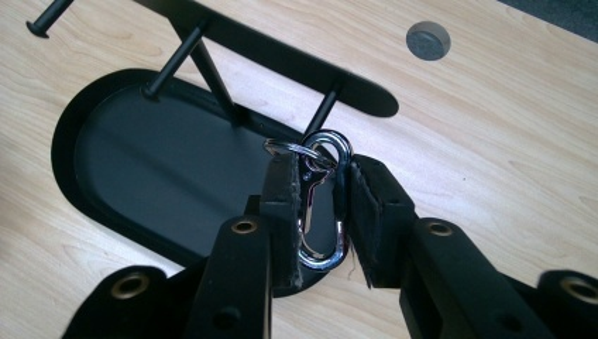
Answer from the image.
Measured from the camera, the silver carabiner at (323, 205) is 30.0 cm away.
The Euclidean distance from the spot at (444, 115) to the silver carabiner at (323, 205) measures 16.1 cm.
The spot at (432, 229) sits 7.3 cm from the camera.
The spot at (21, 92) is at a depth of 33.0 cm.
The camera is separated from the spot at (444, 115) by 32.3 cm.
